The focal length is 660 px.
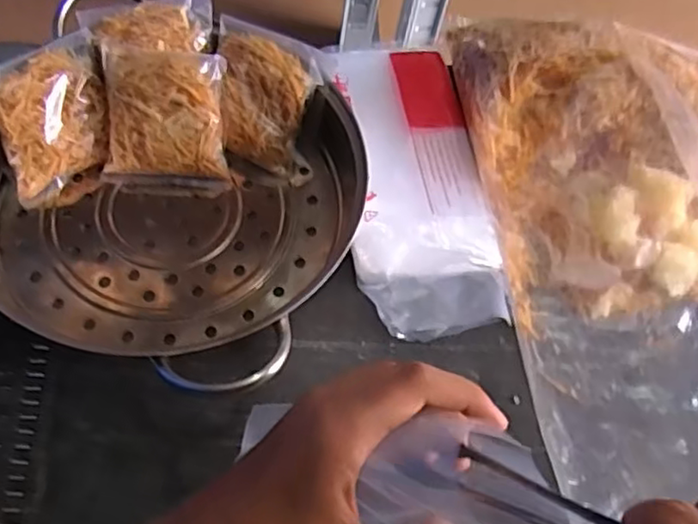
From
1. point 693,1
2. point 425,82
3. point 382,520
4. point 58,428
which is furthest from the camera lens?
point 693,1

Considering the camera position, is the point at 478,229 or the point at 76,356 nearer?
the point at 76,356

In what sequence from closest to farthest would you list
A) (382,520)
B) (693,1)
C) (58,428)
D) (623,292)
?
(382,520)
(58,428)
(623,292)
(693,1)

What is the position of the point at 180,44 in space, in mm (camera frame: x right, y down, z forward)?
(-122, -158, 477)

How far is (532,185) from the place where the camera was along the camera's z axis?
1.624ft

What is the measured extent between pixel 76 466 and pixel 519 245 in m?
0.324

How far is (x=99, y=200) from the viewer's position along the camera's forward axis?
0.469 m

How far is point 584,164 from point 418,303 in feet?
0.555

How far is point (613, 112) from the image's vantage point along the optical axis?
48.7 centimetres

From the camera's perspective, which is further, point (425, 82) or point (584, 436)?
point (425, 82)

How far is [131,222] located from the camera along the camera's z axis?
46.1cm

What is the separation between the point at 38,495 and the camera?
1.212 ft

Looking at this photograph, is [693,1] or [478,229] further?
[693,1]

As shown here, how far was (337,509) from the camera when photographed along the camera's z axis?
26.8 centimetres

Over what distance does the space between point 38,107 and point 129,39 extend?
82 mm

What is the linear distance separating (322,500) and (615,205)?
1.035ft

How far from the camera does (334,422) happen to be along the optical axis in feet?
0.874

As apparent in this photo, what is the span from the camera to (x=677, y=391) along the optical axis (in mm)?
446

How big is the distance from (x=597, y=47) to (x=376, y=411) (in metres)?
0.346

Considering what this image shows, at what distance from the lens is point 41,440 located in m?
0.383

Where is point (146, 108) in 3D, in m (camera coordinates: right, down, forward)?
(-0.140, -0.106, 0.452)

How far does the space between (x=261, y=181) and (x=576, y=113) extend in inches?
8.99

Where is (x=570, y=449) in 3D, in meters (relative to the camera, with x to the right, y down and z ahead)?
(0.134, 0.115, 0.413)
